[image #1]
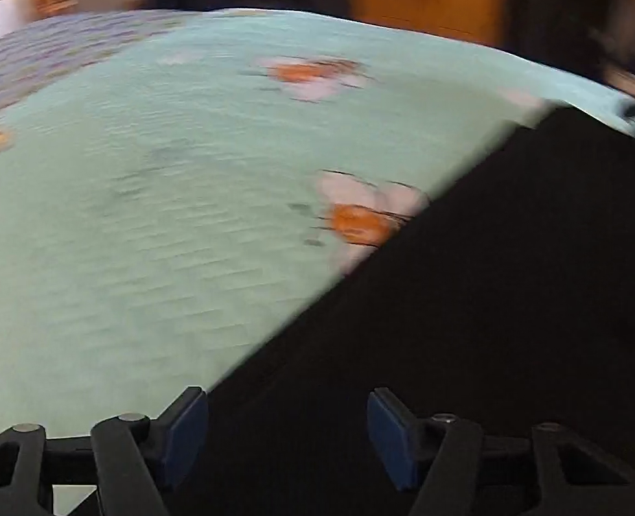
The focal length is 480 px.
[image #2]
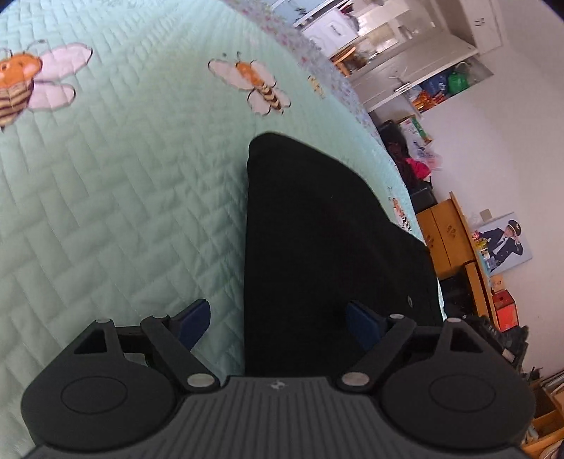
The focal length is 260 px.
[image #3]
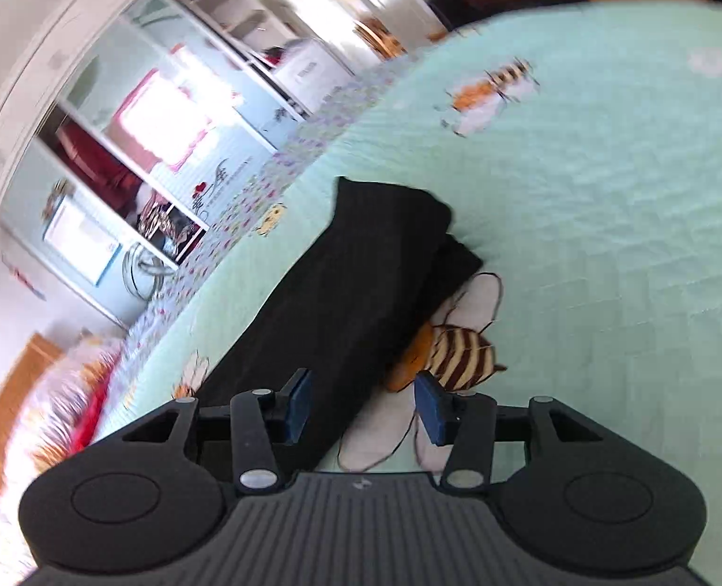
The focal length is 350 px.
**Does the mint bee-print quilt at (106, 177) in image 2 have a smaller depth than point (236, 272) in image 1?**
yes

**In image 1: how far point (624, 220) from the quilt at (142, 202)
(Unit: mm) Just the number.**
385

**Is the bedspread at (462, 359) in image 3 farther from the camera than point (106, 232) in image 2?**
yes

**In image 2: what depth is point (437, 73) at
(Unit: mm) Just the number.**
1921

